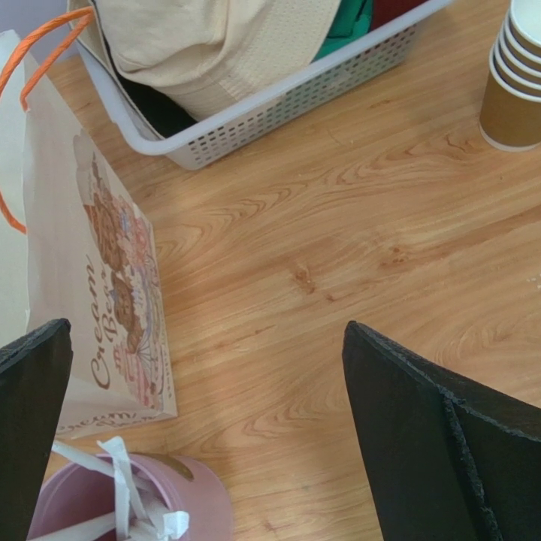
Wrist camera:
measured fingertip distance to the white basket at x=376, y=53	43 cm
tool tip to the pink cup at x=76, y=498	25 cm
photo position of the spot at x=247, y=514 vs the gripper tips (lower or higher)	lower
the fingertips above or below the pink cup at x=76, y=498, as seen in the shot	above
